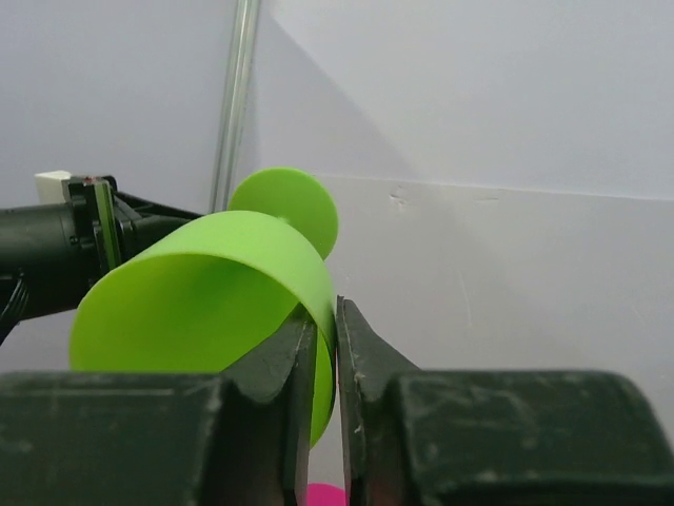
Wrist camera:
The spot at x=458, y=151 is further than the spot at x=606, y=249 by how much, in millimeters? By about 104 mm.
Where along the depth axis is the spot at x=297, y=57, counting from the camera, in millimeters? 705 mm or so.
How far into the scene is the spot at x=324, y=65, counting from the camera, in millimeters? Estimated at 668 mm.
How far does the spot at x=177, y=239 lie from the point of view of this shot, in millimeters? Estimated at 126 mm.
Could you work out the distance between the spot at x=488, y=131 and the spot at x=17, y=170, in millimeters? Looks like 623 mm.
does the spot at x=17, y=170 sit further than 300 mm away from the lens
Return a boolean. true
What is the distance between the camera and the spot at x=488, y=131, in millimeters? Around 504 mm.
